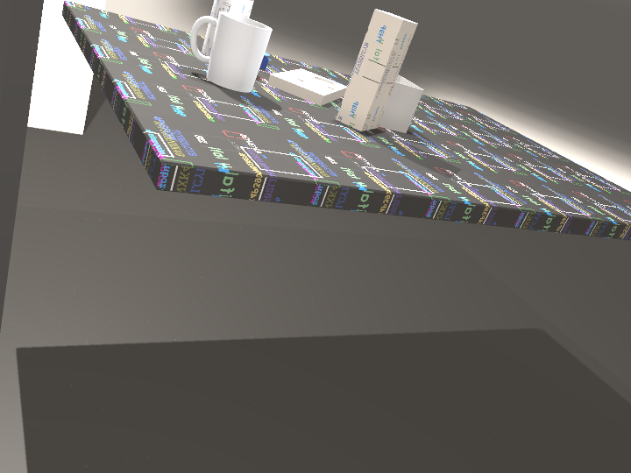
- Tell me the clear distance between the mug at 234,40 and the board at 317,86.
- 7 centimeters
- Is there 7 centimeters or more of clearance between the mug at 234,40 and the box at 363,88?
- Yes
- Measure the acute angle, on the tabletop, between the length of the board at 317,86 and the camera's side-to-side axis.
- 73 degrees
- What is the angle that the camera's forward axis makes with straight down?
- 67 degrees
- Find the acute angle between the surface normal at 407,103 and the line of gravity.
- 90 degrees
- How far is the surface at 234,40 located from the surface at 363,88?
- 21 centimeters
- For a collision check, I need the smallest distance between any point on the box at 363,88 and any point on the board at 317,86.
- 5 centimeters
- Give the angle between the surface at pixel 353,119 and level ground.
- 90 degrees
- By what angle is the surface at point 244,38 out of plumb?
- 2 degrees
